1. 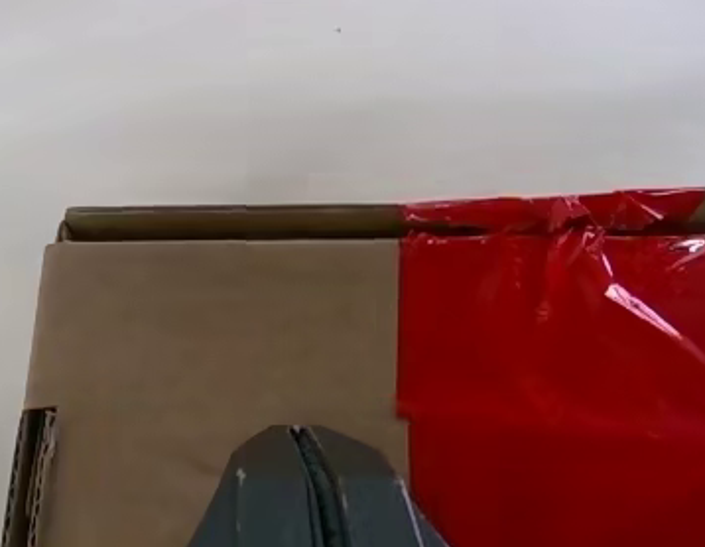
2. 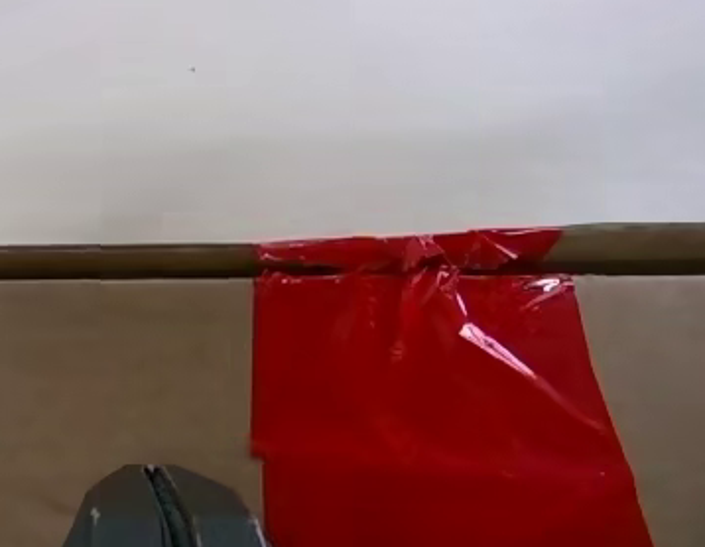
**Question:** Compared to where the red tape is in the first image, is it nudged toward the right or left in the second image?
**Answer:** Left

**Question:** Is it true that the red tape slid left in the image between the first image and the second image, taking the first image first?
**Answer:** Yes

